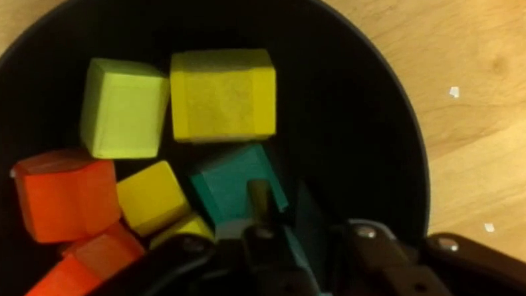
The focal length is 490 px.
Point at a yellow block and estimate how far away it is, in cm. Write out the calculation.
Pixel: (152, 199)
Opposite edges: (123, 213), (179, 185)
Span in pixels = √((179 - 123)² + (213 - 185)²) = 63 px
Real span ≈ 2.7 cm
Distance = focal length · real span / span in pixels = 490 · 2.7 / 63 = 21.0 cm
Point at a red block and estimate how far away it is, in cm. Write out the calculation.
Pixel: (63, 181)
Opposite edges: (20, 205), (115, 184)
Span in pixels = √((115 - 20)² + (205 - 184)²) = 97 px
Real span ≈ 3.7 cm
Distance = focal length · real span / span in pixels = 490 · 3.7 / 97 = 18.7 cm
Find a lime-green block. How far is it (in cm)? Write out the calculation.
Pixel: (126, 99)
Opposite edges: (83, 105), (164, 117)
Span in pixels = √((164 - 83)² + (117 - 105)²) = 82 px
Real span ≈ 3.2 cm
Distance = focal length · real span / span in pixels = 490 · 3.2 / 82 = 19.1 cm
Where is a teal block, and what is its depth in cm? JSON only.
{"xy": [220, 181], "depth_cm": 20.8}
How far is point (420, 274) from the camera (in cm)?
10.1
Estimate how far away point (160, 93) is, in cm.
18.8
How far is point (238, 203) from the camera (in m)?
0.21
